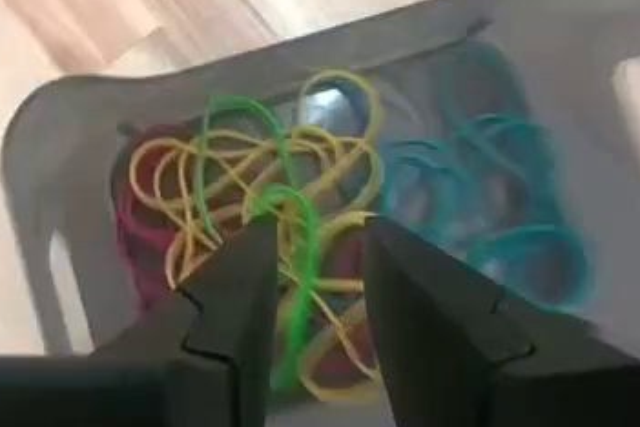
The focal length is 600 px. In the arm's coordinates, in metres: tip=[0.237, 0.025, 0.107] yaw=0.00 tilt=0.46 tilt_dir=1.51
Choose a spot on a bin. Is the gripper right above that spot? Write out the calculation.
Bin: pixel (95, 117)
Going straight down, the gripper lands at: (280, 214)
Error right in the picture ≈ -0.077 m
Error up in the picture ≈ 0.040 m
Picture right, in the arm's axes = (cos(yaw), sin(yaw)) = (cos(0.00), sin(0.00)) = (1.000, 0.000)
Picture up, in the arm's axes = (-sin(yaw), cos(yaw)) = (0.000, 1.000)
Move = error right · picture right + error up · picture up = -0.077 · (1.000, 0.000) + 0.040 · (0.000, 1.000) = (-0.077, 0.040) m
New position = tip + move = (0.237, 0.025) + (-0.077, 0.040) = (0.160, 0.065) m
Length of the move = √((-0.077)² + 0.040²) = 0.087 m
Lined up (within 0.02 m)? 0.087 ≥ 0.02, so no
